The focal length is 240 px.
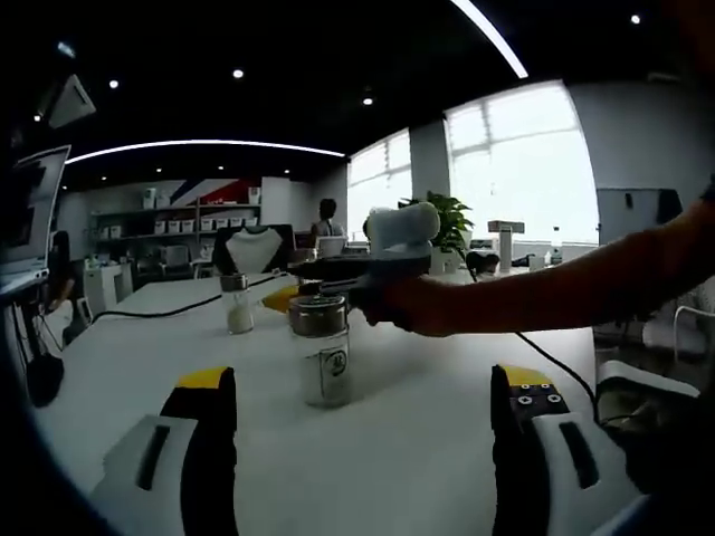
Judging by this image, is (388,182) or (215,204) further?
(215,204)

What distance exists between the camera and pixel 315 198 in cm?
542.0

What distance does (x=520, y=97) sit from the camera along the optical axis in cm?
165.8

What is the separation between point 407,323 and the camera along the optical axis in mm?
246

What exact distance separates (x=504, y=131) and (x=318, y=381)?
2865 mm

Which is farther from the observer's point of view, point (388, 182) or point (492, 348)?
point (388, 182)

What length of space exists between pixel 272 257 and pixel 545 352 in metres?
1.184

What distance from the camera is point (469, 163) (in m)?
2.394

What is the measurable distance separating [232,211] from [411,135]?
3785 millimetres

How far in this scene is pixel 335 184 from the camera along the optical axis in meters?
4.711

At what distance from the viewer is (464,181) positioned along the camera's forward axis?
2.492 meters

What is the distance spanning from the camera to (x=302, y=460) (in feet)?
0.338

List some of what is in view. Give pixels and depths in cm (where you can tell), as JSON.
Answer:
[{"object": "mannequin bust", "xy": [255, 248], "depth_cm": 113.8}, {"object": "white table", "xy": [425, 447], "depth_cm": 11.5}, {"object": "glass seasoning bottle", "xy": [324, 360]}, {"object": "plant", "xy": [450, 222], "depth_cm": 94.6}]

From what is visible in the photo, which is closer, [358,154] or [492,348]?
[492,348]

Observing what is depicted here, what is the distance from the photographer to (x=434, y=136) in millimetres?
2668

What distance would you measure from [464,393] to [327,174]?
17.486 ft

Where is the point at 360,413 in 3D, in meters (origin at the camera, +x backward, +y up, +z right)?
(-0.155, -0.113, -0.004)

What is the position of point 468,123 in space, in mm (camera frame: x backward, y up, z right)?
(-2288, 1761, 1270)
